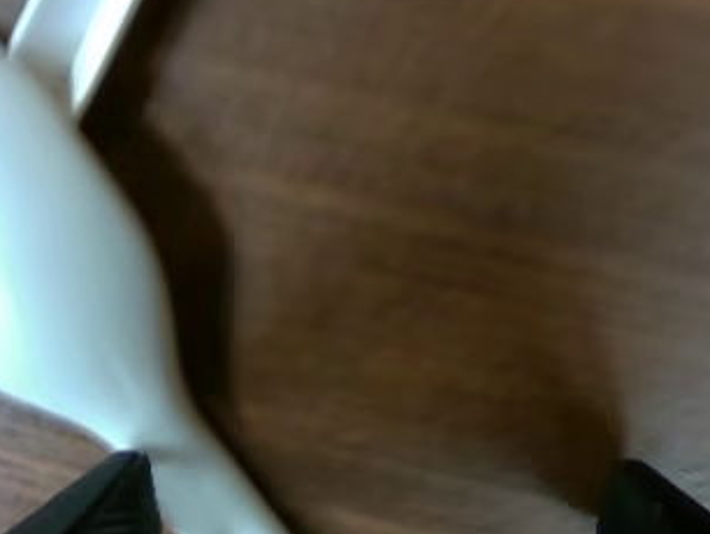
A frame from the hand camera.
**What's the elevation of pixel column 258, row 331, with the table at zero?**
About 0.000 m

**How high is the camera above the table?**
About 0.088 m

